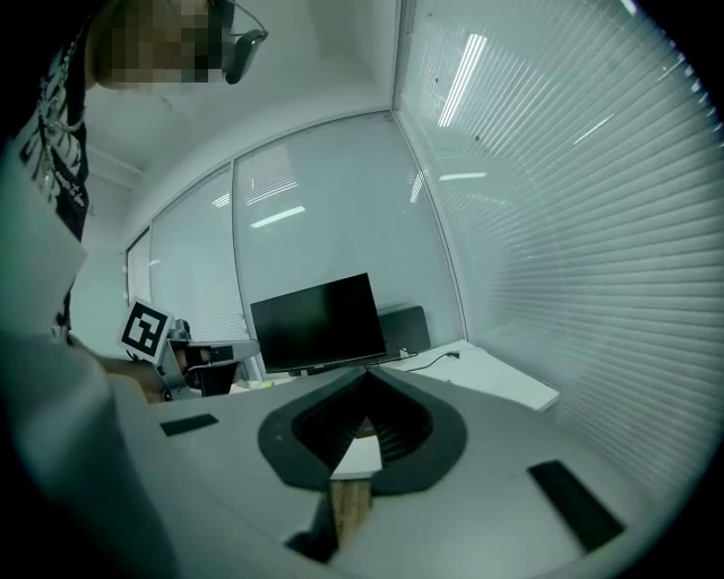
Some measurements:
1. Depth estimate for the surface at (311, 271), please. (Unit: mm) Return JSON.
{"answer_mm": 935}
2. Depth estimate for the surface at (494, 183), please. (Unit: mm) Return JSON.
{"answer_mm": 430}
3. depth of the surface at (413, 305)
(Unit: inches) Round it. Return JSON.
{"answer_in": 35}
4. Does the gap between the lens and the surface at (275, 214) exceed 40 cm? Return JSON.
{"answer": true}
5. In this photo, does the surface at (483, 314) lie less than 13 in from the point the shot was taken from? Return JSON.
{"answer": false}
